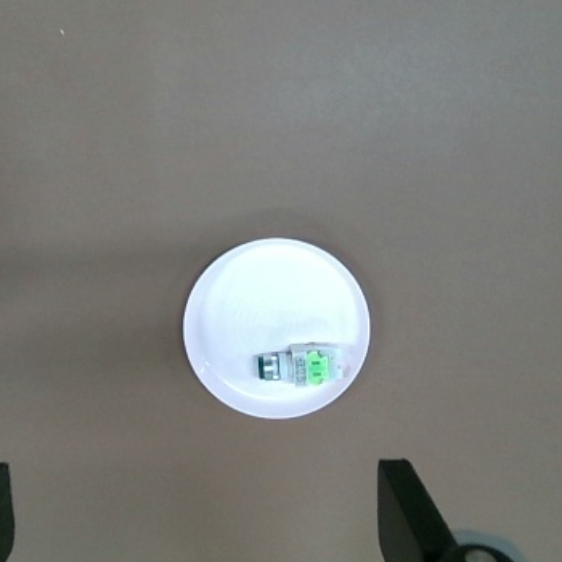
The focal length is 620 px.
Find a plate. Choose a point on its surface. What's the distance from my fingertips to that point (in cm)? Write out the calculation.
Where the fingertips would meet: pixel (195, 473), depth ≈ 16.4 cm
Plate: pixel (273, 293), depth ≈ 62.0 cm
Forward = object depth - fingertip depth = 62.0 - 16.4 = 45.6 cm
Right of the fingertips ≈ 4.8 cm
Down from the fingertips ≈ -1.4 cm
Total distance = sqrt(forward^2 + right^2 + down^2) = sqrt(45.6^2 + 4.8^2 + (-1.4)^2) = 45.9 cm
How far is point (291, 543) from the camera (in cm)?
66.8
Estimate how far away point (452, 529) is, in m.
0.660
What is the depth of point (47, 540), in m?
0.678
